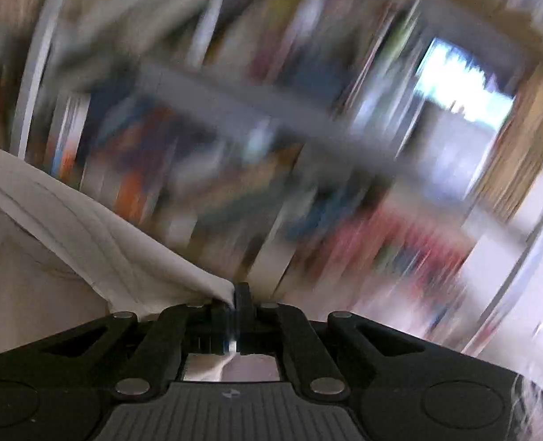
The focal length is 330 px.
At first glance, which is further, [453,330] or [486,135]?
[453,330]

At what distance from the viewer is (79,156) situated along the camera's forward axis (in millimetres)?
588

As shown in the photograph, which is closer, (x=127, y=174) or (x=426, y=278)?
(x=426, y=278)

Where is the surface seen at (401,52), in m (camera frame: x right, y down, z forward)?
(0.183, -0.225, 0.387)

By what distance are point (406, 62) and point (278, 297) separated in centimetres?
39.8

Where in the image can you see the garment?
(32, 217)

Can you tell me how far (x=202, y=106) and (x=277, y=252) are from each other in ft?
0.833

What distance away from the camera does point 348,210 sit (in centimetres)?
52.2

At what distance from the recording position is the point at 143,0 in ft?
1.503

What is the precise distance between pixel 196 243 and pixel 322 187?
23.3 cm

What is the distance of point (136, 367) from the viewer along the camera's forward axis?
0.194 ft

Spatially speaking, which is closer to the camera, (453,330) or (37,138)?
(453,330)

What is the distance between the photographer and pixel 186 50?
481 mm

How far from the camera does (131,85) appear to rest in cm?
51.1

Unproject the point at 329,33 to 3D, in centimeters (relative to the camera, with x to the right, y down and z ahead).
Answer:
(9.3, -27.1, 42.8)

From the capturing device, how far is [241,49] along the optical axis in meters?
0.481

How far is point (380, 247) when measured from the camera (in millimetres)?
516

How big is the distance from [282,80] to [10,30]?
0.633 meters
